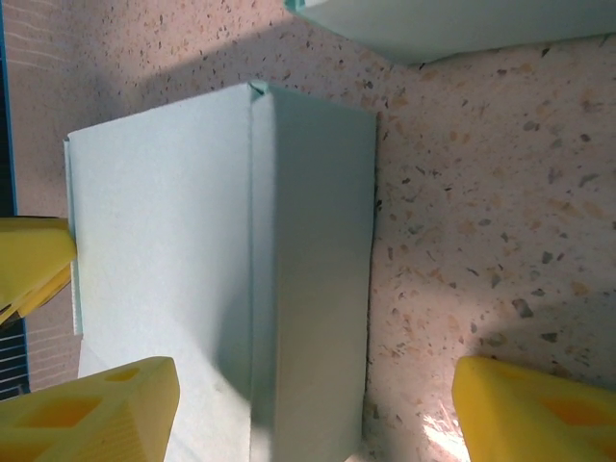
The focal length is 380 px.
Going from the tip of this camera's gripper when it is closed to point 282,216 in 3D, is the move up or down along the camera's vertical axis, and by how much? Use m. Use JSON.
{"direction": "up", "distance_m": 0.039}

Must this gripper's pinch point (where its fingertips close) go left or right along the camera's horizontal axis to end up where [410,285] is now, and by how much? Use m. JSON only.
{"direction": "right", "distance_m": 0.026}

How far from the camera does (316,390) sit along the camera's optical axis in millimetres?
97

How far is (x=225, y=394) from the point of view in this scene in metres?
0.097

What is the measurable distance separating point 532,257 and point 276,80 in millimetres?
99

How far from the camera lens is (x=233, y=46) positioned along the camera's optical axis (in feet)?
0.488

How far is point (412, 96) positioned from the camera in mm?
98

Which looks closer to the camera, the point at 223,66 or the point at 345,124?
the point at 345,124

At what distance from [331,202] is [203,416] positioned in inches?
2.77

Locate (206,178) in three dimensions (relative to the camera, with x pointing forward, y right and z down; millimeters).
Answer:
(94, -26, -14)

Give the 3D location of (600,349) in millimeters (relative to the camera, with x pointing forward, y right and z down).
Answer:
(75, 59, 23)

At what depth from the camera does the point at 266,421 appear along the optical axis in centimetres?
8.8

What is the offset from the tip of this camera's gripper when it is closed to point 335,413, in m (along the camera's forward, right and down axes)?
(0.013, 0.006, 0.016)

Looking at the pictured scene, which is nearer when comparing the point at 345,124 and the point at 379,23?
the point at 379,23

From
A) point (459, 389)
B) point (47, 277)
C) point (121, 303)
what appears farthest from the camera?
point (47, 277)

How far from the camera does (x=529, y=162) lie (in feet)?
0.265

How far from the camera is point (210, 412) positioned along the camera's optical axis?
0.339 feet

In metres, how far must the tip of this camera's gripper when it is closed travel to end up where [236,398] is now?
0.021

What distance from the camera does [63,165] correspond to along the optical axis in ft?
1.092

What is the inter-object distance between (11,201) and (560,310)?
711 millimetres

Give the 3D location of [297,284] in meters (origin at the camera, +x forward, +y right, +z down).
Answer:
(0.087, -0.003, 0.011)

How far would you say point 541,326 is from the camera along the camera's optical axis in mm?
82

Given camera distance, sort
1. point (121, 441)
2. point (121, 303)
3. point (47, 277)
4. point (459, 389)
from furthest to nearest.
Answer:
point (47, 277)
point (121, 303)
point (459, 389)
point (121, 441)

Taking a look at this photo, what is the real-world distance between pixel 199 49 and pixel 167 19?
0.116 feet

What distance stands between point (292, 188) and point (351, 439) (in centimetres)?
8.2

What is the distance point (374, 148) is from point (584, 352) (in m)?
0.068

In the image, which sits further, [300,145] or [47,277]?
[47,277]
